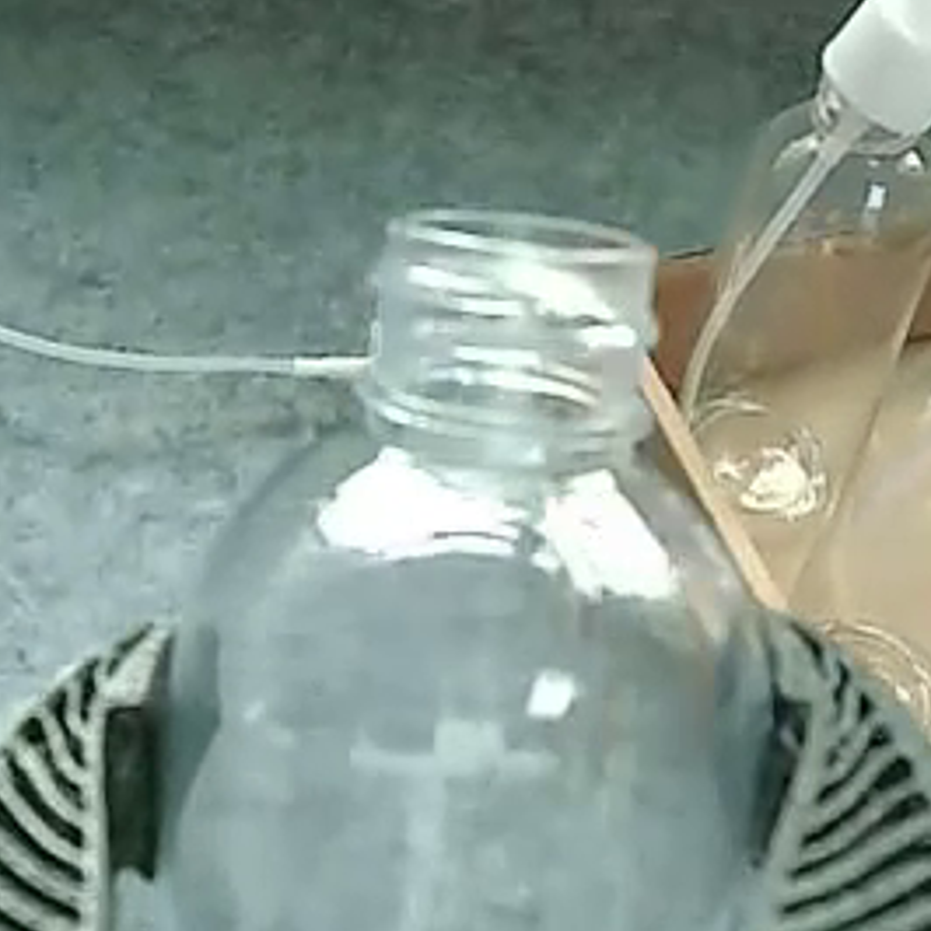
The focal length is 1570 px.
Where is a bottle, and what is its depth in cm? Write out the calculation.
Location: (470, 687)
Opposite edges: (165, 691), (768, 742)
Size in pixels = sqrt((768 - 165)^2 + (742 - 691)^2) = 605 px
Real size ≈ 4.4 cm
Distance from the camera = focal length * real size / size in pixels = 1570 * 4.4 / 605 = 11.4 cm
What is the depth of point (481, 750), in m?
0.11
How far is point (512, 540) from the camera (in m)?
0.11
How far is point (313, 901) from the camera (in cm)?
10.7
